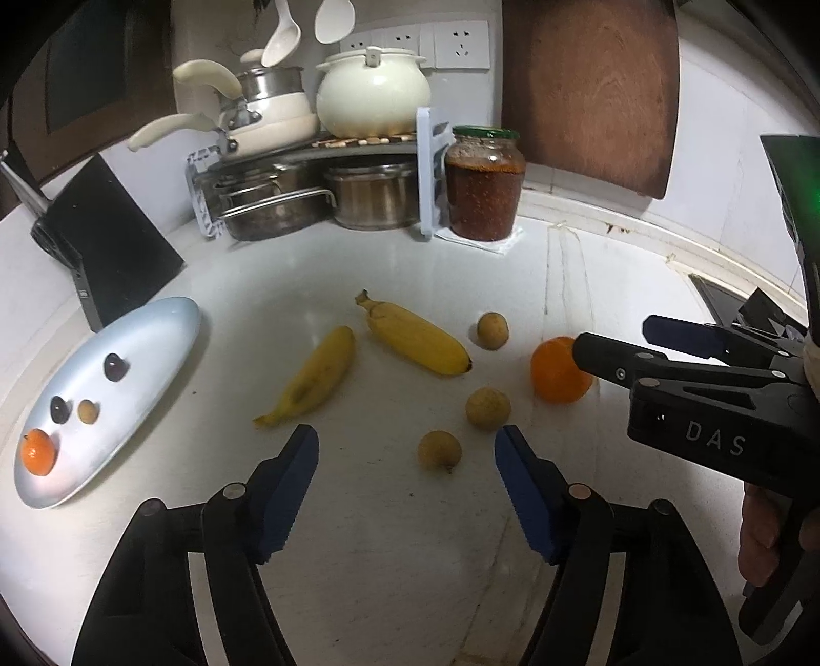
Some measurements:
Comparing the small round tan fruit at pixel (439, 449) and the cream pot at pixel (371, 91), the more distant object is the cream pot.
The small round tan fruit at pixel (439, 449) has a width of 0.023 m.
Out of the sauce jar and the small orange fruit at pixel (559, 380), the one further from the camera is the sauce jar.
